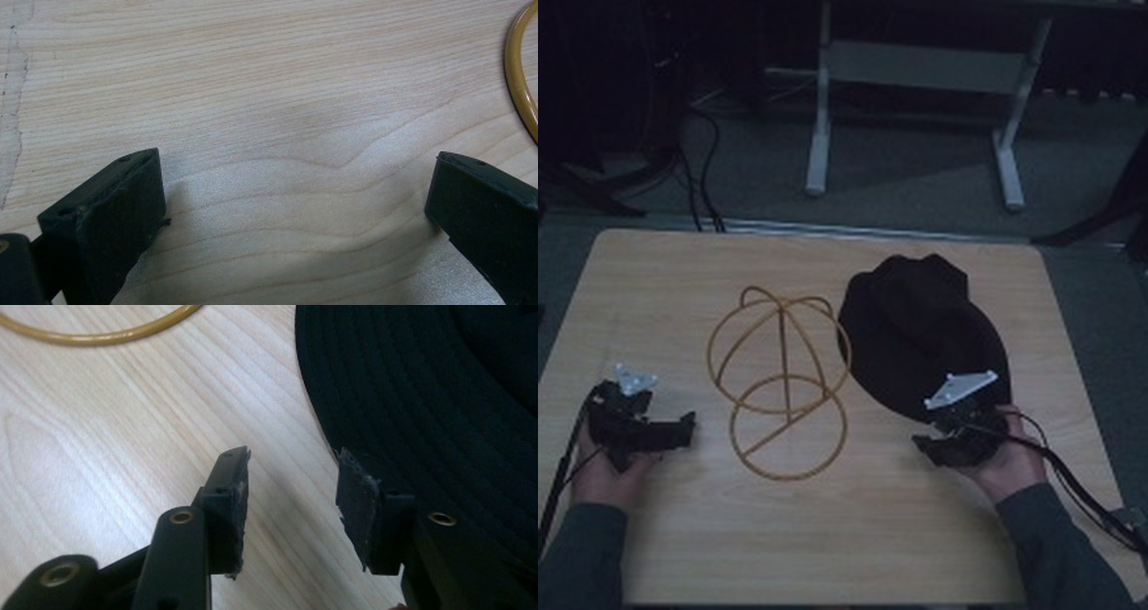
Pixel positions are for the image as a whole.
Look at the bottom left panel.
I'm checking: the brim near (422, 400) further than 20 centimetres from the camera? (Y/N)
N.

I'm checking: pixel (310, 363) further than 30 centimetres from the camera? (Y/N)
N.

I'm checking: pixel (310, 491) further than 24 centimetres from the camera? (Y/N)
N.

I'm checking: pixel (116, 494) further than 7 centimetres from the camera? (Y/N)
Y.

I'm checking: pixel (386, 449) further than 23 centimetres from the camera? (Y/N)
N.

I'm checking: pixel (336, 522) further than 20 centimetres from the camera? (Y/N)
N.

